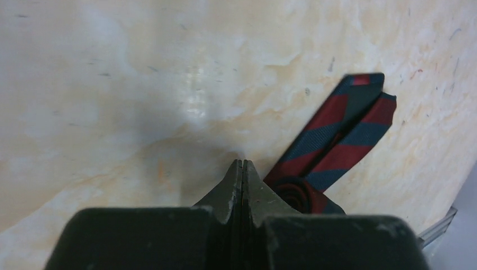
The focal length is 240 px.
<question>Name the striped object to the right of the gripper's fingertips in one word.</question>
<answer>Necktie</answer>
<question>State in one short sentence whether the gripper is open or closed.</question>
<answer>The gripper looks closed, with its fingertips together.</answer>
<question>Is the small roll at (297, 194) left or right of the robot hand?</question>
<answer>right</answer>
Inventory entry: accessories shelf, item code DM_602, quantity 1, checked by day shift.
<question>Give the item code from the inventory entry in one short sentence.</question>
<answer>The item code is DM_602.</answer>
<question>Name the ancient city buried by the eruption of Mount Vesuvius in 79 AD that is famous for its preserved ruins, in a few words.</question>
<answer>Pompeii, in Italy</answer>
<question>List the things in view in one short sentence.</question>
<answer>A rolled striped necktie, a marbled cream surface and a black gripper are in view.</answer>
